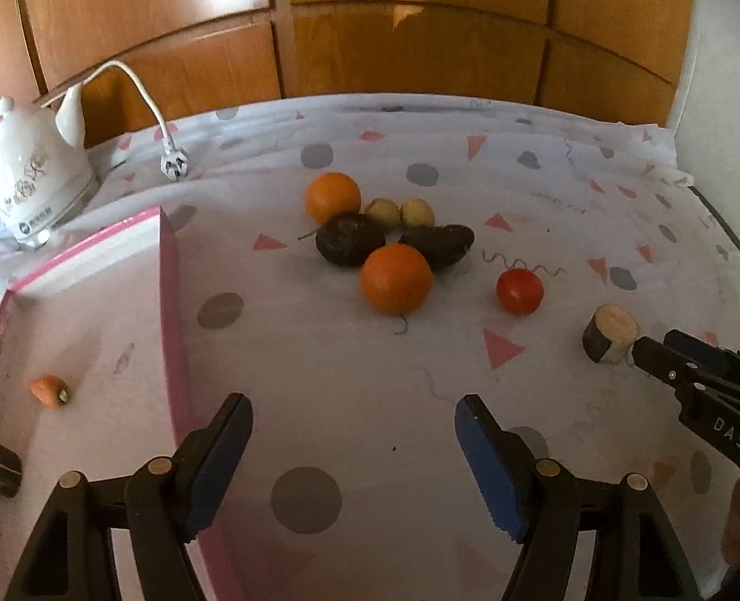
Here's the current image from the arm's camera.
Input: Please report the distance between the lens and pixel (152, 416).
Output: ~14.1 centimetres
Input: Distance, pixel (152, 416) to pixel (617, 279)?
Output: ~33.4 centimetres
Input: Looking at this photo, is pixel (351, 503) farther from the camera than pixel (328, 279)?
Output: No
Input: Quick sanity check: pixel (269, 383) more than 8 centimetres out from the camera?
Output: Yes
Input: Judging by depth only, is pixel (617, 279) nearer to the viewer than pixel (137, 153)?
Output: Yes
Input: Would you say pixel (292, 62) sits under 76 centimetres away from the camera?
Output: Yes
